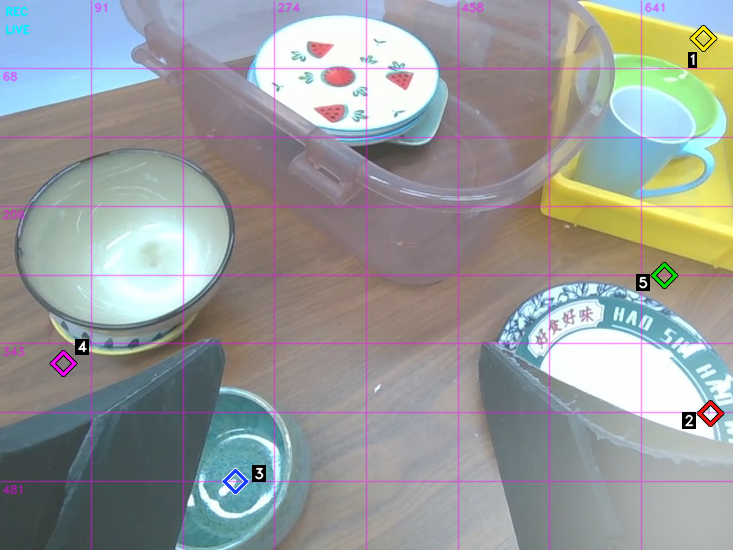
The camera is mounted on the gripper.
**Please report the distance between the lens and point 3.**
32.0 cm

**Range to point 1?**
59.8 cm

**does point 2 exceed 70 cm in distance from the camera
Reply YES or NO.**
NO

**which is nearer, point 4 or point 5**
point 4

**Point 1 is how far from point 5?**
37.9 cm

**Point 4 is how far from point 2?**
53.7 cm

